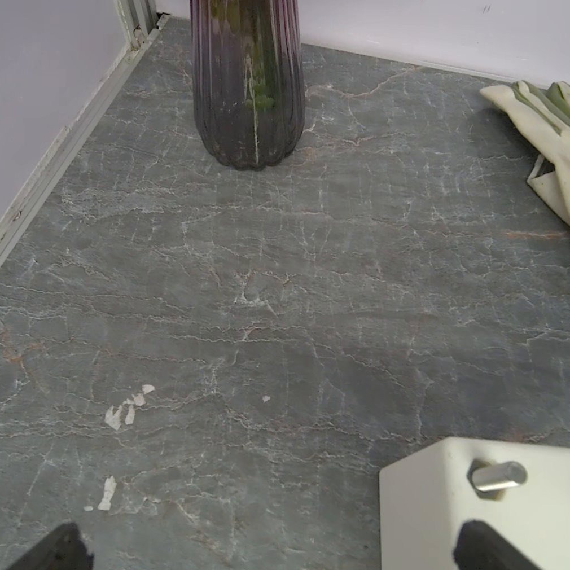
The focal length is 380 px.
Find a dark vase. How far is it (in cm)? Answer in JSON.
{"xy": [244, 31], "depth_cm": 28.0}
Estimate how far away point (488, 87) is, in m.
0.40
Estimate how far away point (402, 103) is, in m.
0.39
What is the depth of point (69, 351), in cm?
29.1
